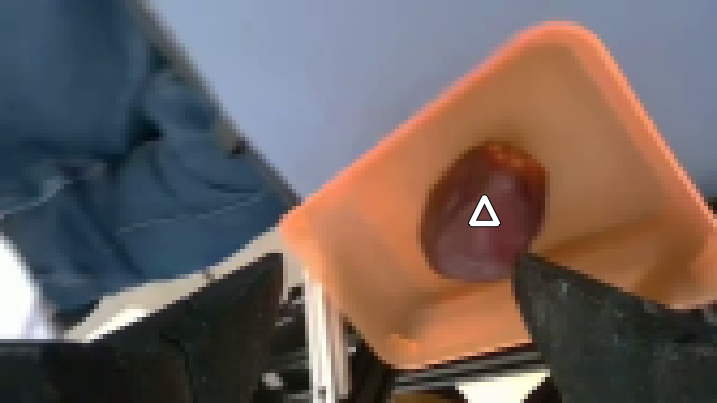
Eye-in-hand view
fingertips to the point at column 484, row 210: 8.6 cm.
